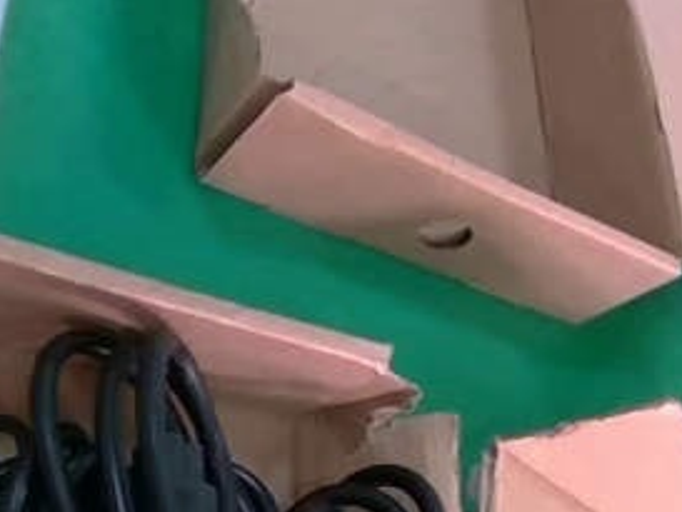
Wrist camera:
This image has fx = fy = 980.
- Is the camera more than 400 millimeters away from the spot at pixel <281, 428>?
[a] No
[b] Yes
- a
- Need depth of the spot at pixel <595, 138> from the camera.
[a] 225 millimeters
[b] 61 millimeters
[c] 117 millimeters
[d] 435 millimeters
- d
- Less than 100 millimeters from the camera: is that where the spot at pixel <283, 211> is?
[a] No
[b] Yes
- a
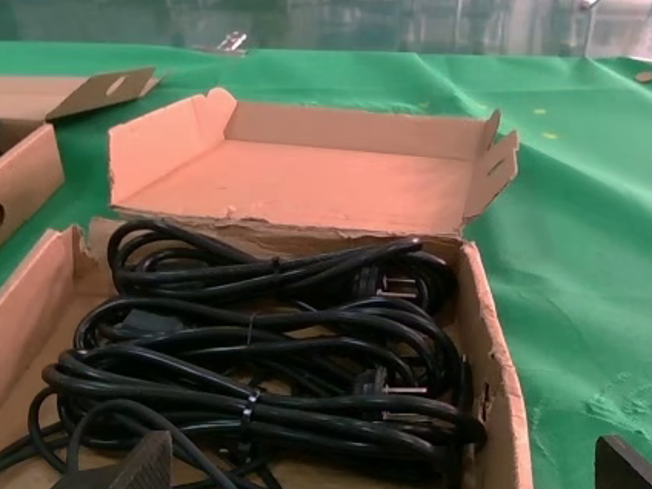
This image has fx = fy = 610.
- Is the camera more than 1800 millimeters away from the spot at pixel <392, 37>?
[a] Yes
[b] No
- a
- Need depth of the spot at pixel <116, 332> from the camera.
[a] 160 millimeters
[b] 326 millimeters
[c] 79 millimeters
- b
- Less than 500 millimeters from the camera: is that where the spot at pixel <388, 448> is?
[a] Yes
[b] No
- a
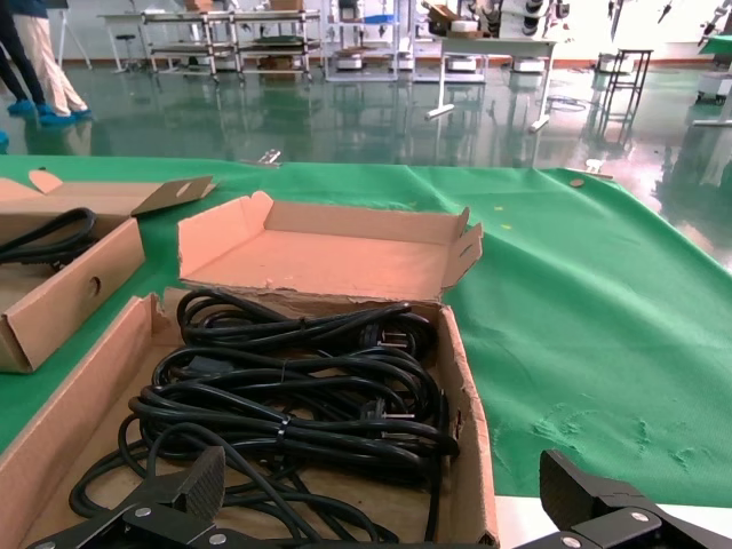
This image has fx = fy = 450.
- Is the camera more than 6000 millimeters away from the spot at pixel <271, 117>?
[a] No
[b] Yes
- a
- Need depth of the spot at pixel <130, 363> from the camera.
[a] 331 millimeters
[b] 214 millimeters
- a
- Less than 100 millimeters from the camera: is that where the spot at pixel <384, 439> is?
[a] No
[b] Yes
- a
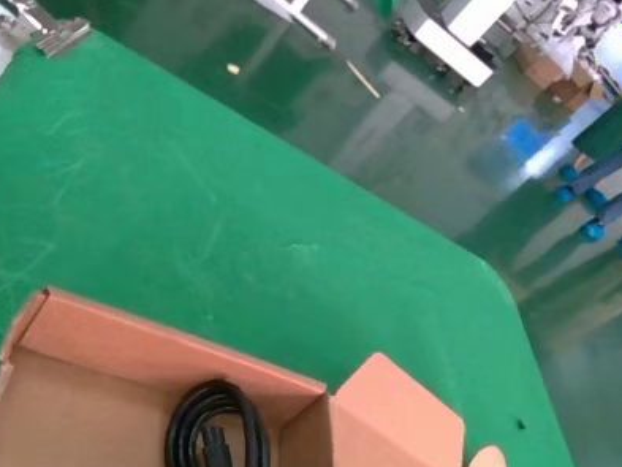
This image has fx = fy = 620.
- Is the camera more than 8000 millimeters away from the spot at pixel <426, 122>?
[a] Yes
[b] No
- b
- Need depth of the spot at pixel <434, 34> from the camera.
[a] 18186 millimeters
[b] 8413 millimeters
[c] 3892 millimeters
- c
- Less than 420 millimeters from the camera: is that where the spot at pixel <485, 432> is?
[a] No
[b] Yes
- a
